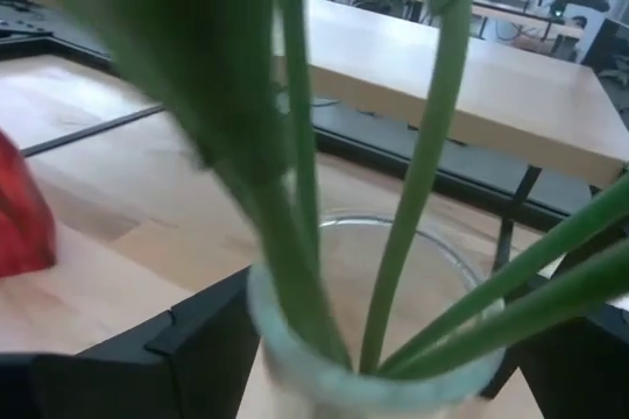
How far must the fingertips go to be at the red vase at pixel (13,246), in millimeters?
223
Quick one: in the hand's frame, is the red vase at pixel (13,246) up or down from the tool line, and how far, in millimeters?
down: 37
